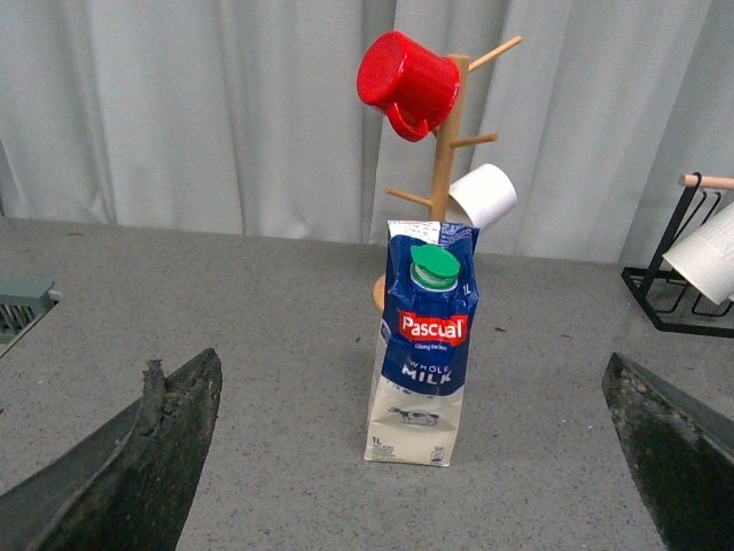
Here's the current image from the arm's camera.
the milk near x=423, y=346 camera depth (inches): 11.8
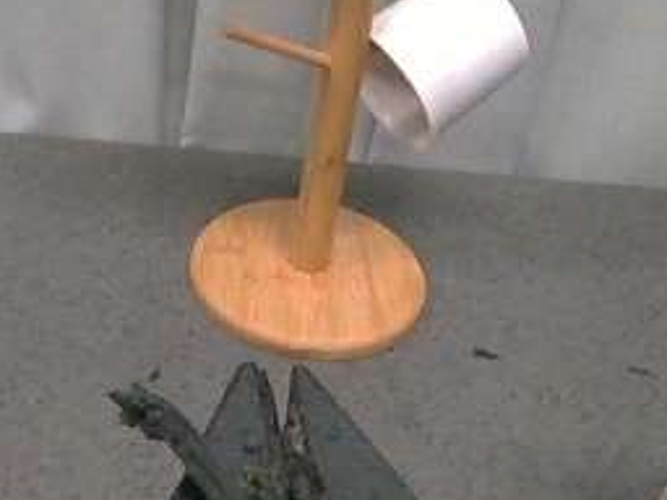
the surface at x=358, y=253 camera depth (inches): 23.7
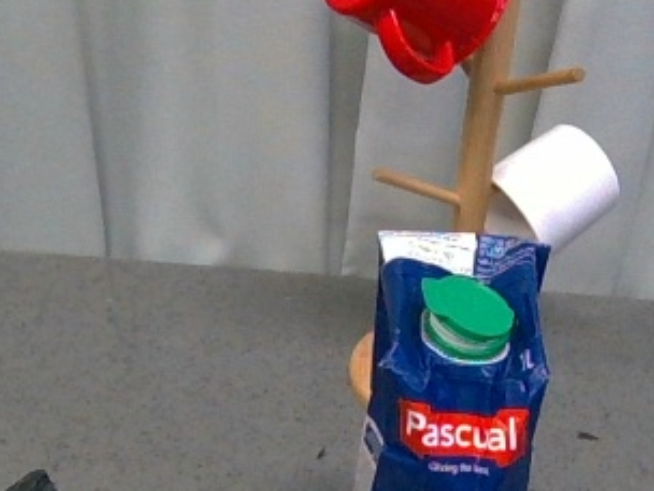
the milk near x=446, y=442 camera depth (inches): 11.5
